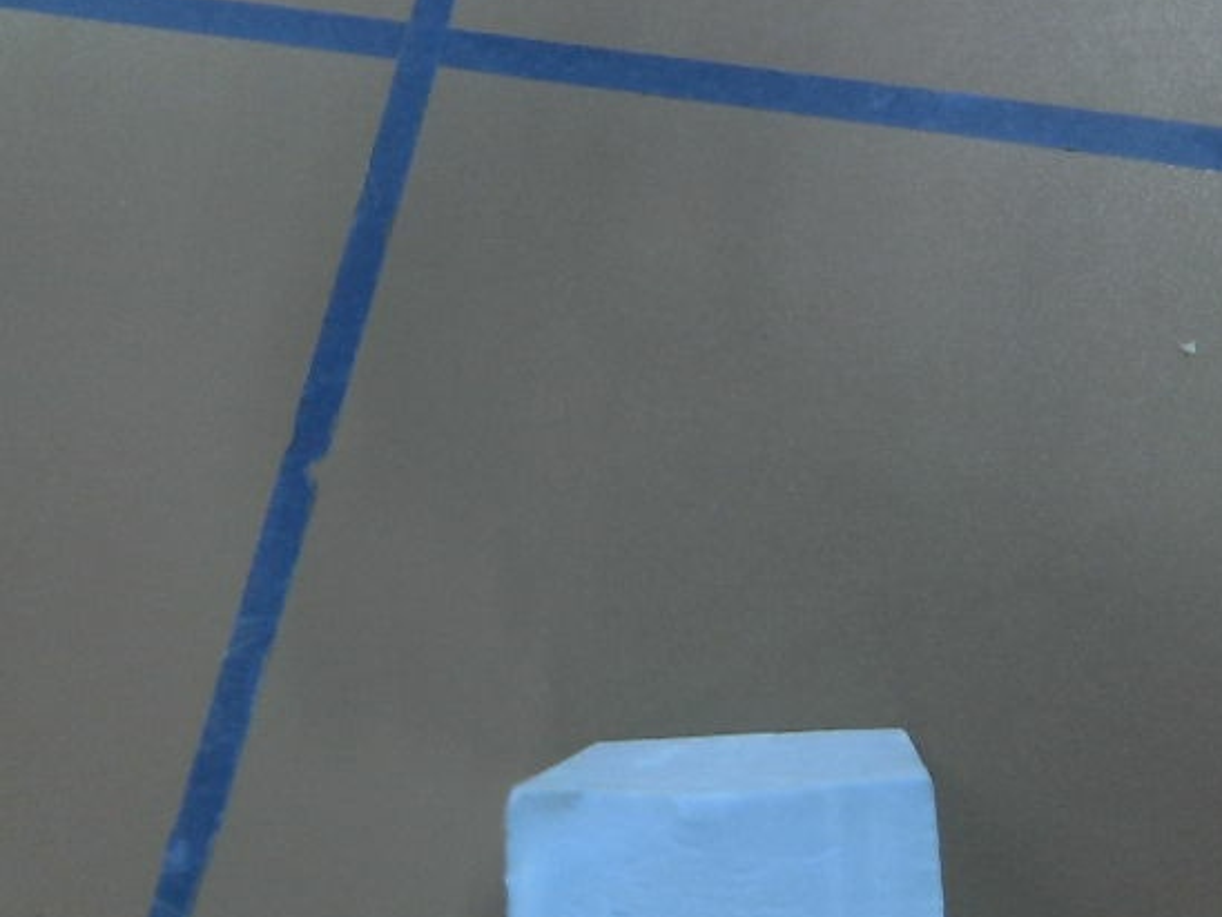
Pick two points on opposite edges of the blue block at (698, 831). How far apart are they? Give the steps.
True size ≈ 5.9 cm
Endpoints: (507, 831), (935, 831)
Size in the image = 935 - 507 = 428 px
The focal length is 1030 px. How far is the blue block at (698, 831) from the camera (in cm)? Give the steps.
Distance = focal length × true size / size in the image = 1030 × 5.9 / 428 = 14.2 cm
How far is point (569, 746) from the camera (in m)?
0.207
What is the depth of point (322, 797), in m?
0.210
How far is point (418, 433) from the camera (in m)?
0.224
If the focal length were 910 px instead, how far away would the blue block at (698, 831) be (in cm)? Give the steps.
Distance = focal length × true size / size in the image = 910 × 5.9 / 428 = 12.5 cm
